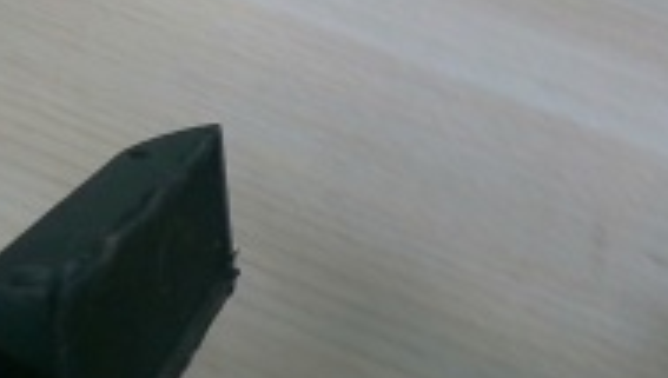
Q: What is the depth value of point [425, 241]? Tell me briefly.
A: The camera sees point [425, 241] at a depth of 12.5 cm.
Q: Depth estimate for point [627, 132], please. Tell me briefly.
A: Point [627, 132] is at a depth of 12.8 cm.
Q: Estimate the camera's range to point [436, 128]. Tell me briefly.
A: Point [436, 128] is at a depth of 13.2 cm.
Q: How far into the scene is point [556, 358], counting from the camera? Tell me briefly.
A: The distance between the lens and point [556, 358] is 11.4 cm.
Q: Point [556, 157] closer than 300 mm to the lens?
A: Yes
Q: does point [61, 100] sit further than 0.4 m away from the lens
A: No
